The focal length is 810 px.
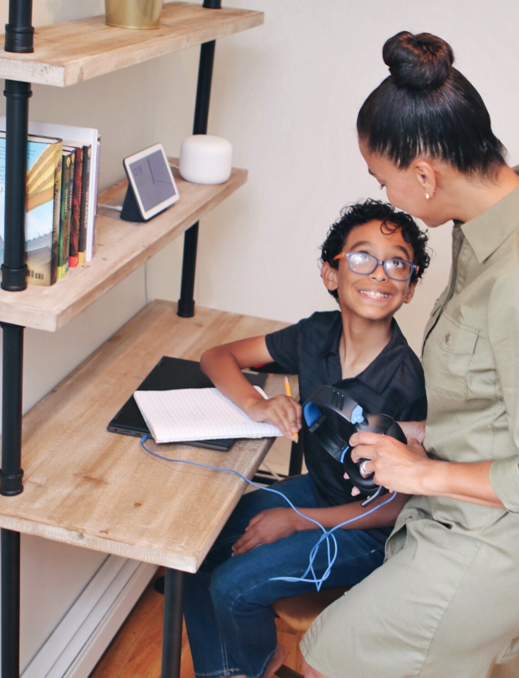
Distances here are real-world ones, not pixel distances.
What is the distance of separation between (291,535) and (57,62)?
107cm

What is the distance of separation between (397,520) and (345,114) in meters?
1.37

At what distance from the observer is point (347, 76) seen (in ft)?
7.93

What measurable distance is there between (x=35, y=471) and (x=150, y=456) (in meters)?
0.23

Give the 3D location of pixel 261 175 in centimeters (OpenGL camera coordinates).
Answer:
(1, 53, -260)

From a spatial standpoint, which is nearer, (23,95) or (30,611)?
(23,95)

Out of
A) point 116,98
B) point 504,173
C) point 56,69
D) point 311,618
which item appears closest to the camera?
point 56,69

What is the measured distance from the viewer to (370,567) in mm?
1691

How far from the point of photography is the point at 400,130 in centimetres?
126

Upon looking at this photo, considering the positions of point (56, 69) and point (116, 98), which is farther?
point (116, 98)

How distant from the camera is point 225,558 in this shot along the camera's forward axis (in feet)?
6.12

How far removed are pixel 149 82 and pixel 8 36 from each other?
1.07 meters

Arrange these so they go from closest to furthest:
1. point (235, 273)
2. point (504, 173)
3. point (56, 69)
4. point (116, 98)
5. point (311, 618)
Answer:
1. point (56, 69)
2. point (504, 173)
3. point (311, 618)
4. point (116, 98)
5. point (235, 273)

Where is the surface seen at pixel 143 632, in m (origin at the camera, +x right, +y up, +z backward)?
(-0.32, -0.82, -2.30)

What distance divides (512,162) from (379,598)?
150cm

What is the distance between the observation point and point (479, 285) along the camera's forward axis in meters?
1.26

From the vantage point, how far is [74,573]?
2.12 meters

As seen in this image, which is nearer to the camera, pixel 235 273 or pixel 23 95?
pixel 23 95

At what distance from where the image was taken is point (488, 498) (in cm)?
127

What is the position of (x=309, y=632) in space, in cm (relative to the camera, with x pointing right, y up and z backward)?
(9, -53, -149)

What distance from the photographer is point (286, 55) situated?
2.44 meters

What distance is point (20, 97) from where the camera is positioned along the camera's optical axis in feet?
3.79
